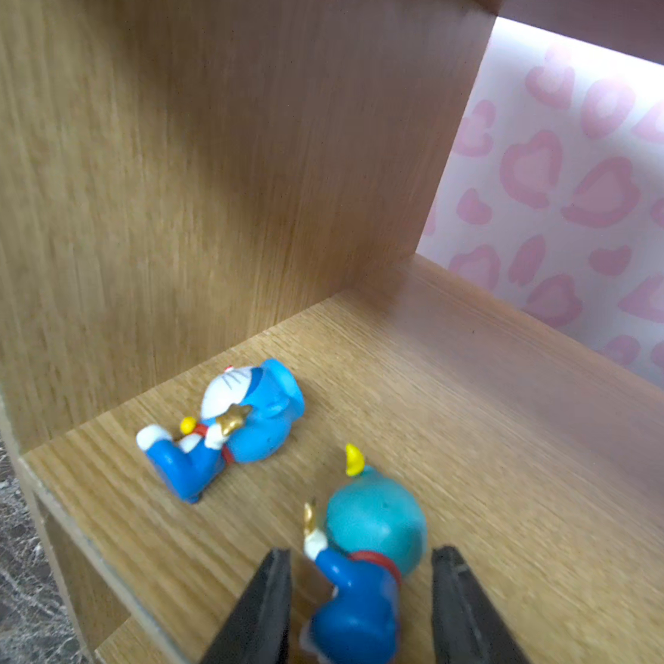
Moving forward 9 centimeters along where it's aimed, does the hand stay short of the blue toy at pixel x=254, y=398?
no
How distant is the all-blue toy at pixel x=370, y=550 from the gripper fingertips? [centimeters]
0.4 centimeters
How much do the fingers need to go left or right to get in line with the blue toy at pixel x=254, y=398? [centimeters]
left: 3.2 centimeters
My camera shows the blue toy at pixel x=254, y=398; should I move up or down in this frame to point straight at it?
up
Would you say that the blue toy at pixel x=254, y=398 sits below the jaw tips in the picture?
no
